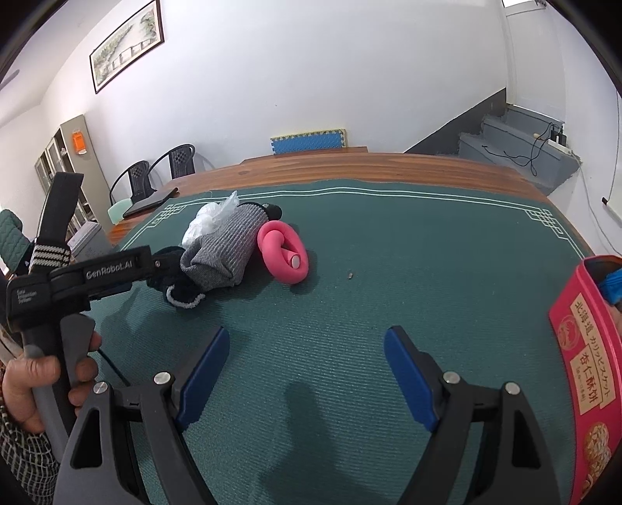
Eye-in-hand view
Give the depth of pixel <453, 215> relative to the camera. around 25.1 centimeters
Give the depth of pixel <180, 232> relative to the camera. around 32.7 centimeters
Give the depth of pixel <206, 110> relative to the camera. around 157.7 centimeters
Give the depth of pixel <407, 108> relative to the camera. around 136.9 centimeters
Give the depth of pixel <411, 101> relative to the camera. around 132.1 centimeters
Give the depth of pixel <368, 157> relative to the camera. around 45.6 centimeters
